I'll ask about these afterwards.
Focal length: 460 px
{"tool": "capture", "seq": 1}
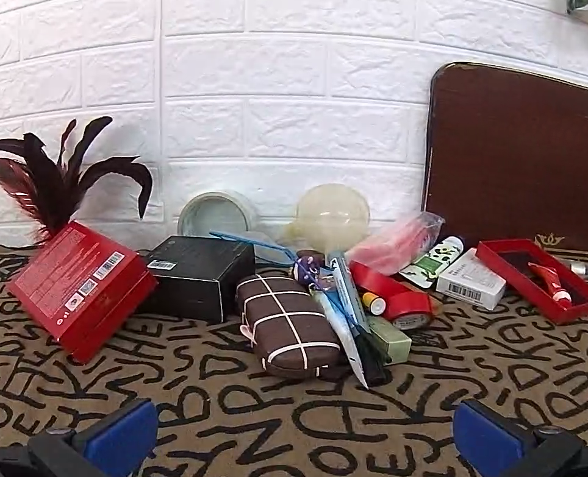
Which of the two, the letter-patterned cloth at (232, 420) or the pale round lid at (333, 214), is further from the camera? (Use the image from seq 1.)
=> The pale round lid.
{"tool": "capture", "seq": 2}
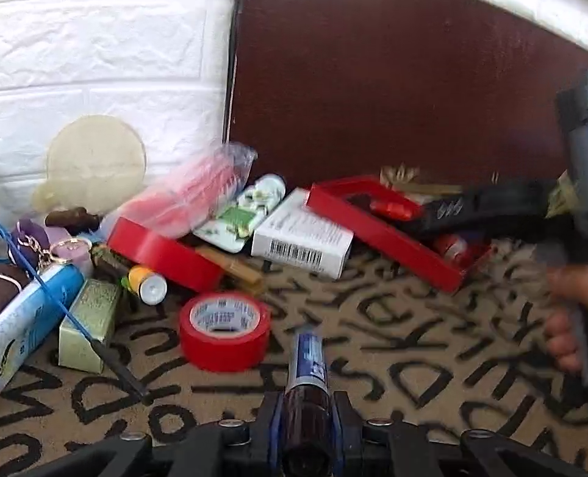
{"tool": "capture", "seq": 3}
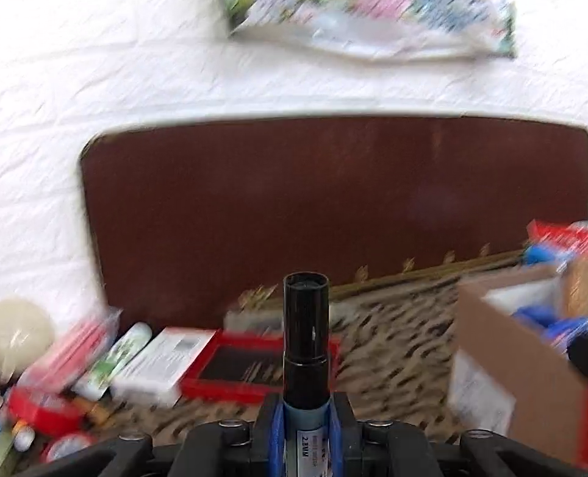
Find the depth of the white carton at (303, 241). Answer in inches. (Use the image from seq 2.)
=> 12.7 inches.
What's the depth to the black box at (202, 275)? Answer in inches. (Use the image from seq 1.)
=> 14.8 inches.
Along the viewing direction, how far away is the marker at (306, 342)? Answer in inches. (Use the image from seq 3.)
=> 4.4 inches.
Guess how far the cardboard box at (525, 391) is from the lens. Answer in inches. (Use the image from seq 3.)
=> 9.7 inches.
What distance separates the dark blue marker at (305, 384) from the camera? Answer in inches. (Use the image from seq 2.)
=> 5.0 inches.
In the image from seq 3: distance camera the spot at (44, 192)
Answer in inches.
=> 18.0 inches.
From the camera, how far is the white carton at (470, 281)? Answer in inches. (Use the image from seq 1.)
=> 17.0 inches.
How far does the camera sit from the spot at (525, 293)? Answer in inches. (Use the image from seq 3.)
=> 13.9 inches.
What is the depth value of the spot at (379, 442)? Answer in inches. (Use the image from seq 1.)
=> 10.5 inches.
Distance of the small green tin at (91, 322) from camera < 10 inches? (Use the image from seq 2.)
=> Yep.
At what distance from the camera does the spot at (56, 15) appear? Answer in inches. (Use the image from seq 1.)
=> 15.7 inches.
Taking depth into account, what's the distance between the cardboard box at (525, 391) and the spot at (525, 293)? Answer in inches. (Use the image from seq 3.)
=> 5.0 inches.
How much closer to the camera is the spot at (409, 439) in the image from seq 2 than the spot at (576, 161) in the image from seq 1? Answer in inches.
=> 14.5 inches.
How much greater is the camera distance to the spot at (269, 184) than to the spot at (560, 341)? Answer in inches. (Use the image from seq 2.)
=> 6.0 inches.
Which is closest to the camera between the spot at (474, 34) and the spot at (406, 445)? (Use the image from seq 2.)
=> The spot at (406, 445).
